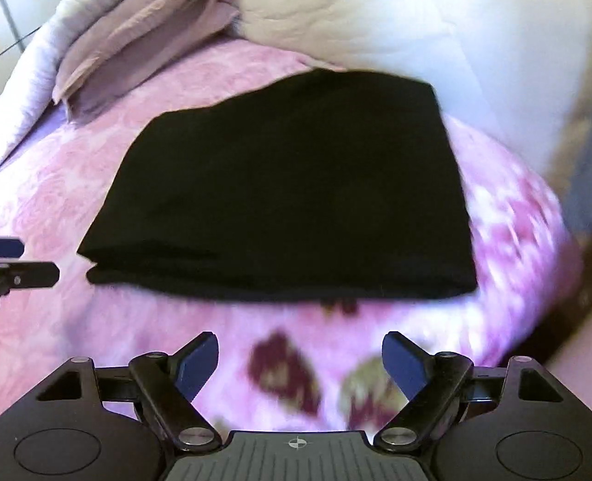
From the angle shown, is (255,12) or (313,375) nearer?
(313,375)

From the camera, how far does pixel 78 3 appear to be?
502 millimetres

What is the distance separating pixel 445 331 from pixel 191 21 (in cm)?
75.9

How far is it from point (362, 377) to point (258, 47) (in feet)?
2.090

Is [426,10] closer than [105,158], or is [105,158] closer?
[426,10]

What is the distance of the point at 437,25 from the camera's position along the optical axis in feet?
1.033

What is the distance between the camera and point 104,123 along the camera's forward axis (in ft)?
1.848

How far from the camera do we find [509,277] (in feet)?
0.756

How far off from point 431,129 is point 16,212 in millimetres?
624

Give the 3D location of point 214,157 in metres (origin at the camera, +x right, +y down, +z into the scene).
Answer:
(-0.075, -0.077, 0.308)

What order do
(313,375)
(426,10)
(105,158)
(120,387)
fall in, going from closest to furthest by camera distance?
(120,387)
(313,375)
(426,10)
(105,158)

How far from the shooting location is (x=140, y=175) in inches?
12.76

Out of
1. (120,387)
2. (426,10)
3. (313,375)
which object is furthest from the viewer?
(426,10)

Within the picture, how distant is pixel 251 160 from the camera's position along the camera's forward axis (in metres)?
0.293

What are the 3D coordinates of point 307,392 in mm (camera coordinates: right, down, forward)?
(7, 95, 201)

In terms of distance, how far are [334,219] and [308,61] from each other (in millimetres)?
389

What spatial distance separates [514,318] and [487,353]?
3.8 cm

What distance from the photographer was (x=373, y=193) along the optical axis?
25.5 cm

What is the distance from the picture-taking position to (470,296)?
22.1cm

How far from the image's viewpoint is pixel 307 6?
46.5 centimetres

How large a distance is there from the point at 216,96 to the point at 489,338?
494 millimetres

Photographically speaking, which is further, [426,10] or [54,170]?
[54,170]

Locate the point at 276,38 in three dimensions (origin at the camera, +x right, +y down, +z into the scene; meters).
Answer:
(-0.036, -0.380, 0.568)
